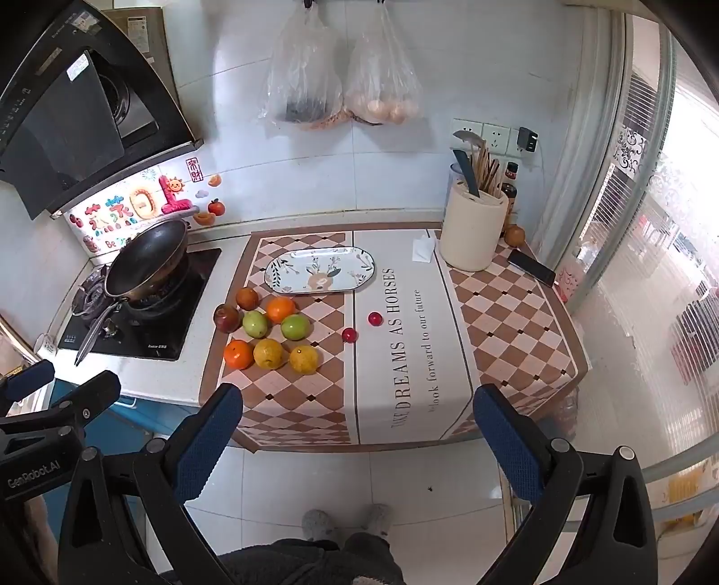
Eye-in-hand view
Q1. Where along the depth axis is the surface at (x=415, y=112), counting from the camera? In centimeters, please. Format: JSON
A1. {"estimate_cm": 51.0}

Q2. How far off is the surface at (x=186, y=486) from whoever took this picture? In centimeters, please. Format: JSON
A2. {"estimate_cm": 6.0}

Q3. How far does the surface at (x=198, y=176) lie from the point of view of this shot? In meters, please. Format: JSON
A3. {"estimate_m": 0.683}

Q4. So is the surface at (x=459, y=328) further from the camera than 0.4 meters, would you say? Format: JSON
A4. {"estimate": true}

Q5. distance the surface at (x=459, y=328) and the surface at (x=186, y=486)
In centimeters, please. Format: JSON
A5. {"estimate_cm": 60.6}

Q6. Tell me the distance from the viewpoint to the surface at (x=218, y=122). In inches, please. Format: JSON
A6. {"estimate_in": 22.1}

